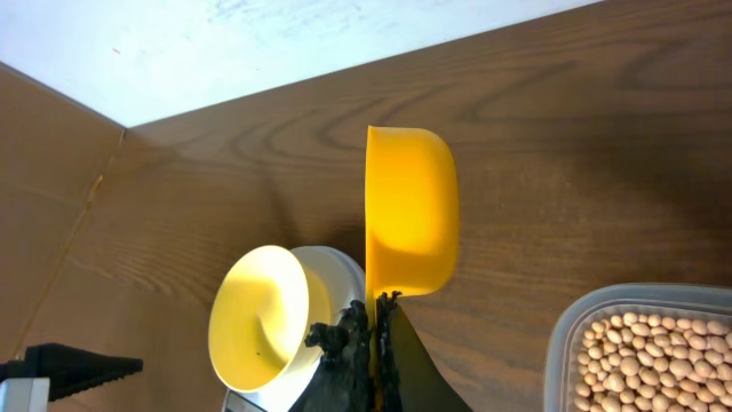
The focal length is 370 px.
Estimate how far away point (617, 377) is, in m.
0.190
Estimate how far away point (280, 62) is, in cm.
54.0
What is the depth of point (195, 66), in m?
0.604
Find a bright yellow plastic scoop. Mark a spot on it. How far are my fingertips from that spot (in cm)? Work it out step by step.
Where the fingertips would meet: pixel (361, 340), depth ≈ 9.5 cm
Bright yellow plastic scoop: pixel (413, 221), depth ≈ 9.9 cm
Ahead = object depth − fingertip depth = 9.9 − 9.5 = 0.4 cm
Right of the fingertips ≈ 1.4 cm
Down from the fingertips ≈ -3.0 cm
Total distance = √(ahead² + right² + down²) = √(0.4² + 1.4² + (-3.0)²) = 3.3 cm
